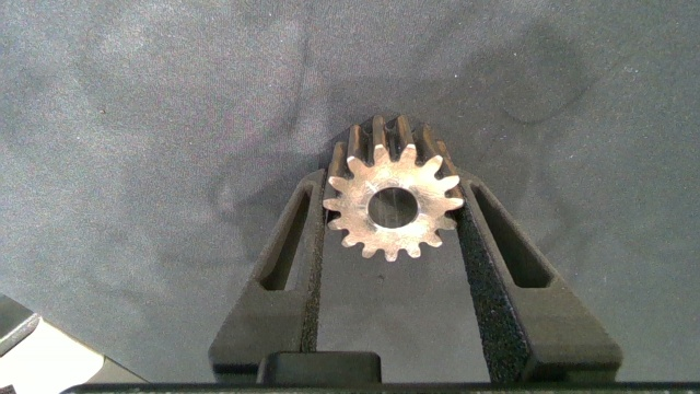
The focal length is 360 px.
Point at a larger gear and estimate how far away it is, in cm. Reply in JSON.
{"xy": [385, 164], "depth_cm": 9.7}
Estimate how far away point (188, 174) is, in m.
0.133
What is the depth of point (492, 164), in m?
0.127
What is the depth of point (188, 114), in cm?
12.0
